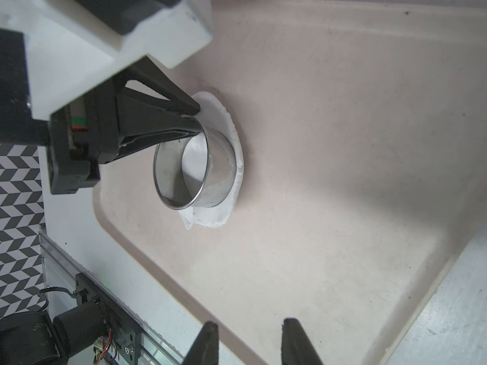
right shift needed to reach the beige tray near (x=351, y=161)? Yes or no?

yes

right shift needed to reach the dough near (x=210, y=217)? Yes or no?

no

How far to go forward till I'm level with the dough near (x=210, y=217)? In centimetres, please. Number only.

11.2

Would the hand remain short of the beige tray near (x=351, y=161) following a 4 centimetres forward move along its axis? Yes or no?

yes

